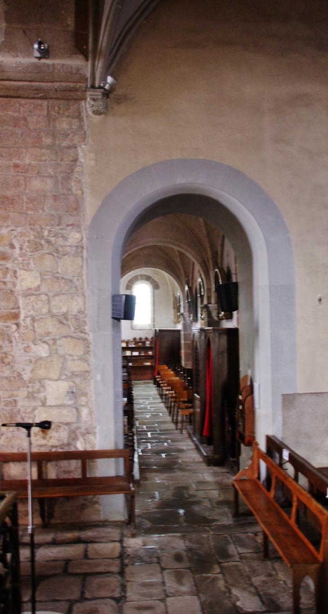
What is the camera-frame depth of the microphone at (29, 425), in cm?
328.7
